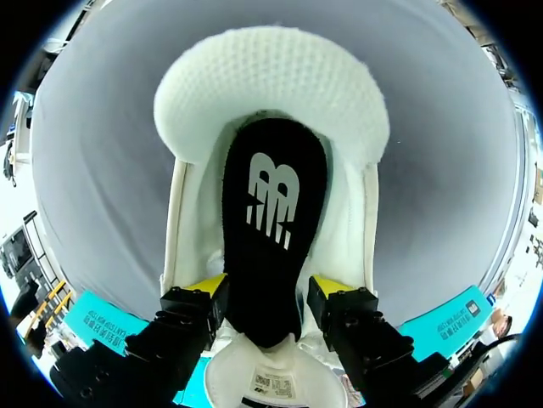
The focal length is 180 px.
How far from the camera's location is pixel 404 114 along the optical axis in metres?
0.112

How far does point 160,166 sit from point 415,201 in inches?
9.85

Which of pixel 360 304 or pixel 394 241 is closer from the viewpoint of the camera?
pixel 360 304

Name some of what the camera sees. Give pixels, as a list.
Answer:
- black insole (273, 221)
- white shoe (271, 85)

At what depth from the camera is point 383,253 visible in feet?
0.536

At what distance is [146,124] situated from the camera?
0.122 metres

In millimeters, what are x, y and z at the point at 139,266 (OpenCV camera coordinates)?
(-172, 76, 180)

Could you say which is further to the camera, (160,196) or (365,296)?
(160,196)

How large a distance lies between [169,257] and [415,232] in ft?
0.756

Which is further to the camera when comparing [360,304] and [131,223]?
[131,223]

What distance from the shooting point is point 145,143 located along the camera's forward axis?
128mm

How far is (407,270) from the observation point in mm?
174

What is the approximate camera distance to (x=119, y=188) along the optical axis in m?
0.143

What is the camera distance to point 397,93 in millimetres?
105

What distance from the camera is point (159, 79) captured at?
4.20 inches

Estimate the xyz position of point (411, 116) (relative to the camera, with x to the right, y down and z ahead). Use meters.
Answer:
(0.133, -0.086, 0.112)

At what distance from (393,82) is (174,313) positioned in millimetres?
227

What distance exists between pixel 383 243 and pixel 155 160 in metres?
0.238
